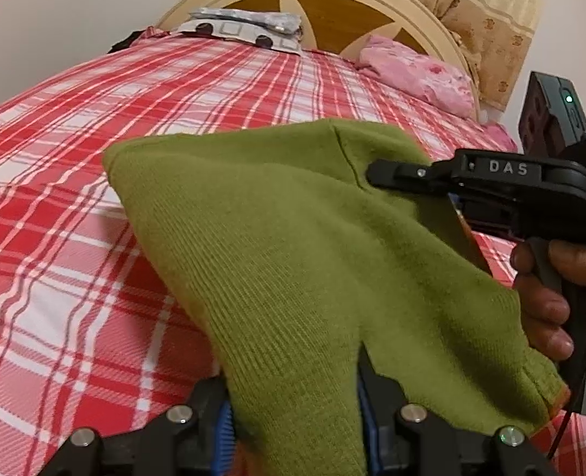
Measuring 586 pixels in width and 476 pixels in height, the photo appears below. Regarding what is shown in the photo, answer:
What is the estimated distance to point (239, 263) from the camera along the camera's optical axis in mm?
119

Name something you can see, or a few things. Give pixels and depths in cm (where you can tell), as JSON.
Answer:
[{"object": "green knitted garment", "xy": [306, 271], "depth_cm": 11.9}, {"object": "red checked bedspread", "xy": [6, 249]}]

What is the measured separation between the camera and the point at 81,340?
0.165 metres

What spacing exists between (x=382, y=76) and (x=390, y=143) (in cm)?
125.8

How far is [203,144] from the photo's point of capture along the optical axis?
0.213 meters

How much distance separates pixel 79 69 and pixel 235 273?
0.880 metres

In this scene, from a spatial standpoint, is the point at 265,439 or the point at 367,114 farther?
the point at 367,114

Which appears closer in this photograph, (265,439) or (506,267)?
(265,439)

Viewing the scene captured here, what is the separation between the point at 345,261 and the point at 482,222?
0.437 ft

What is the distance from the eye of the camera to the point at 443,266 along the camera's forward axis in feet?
0.485

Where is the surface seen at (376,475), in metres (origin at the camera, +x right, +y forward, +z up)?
(0.019, 0.060, -0.054)

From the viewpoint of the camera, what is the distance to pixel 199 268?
12.2cm

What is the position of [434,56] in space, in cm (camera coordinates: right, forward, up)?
(76.3, 150.8, 101.1)

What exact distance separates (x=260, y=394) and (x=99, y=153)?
363mm

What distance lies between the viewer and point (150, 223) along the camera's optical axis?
0.484ft

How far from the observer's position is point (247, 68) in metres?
0.851

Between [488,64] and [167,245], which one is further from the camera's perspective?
[488,64]

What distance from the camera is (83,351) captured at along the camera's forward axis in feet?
0.526
